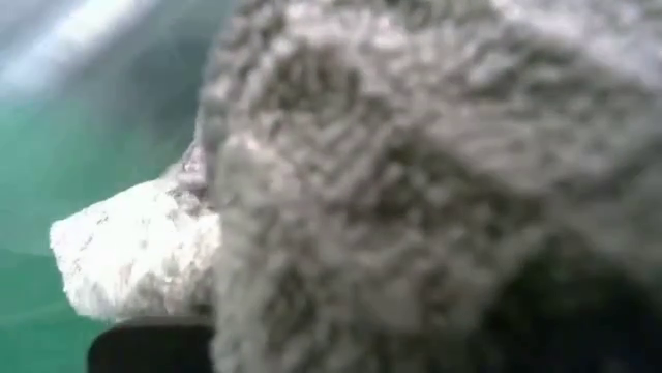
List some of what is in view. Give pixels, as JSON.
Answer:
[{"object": "fuzzy light grey towel", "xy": [414, 197]}]

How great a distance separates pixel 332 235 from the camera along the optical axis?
0.180 ft
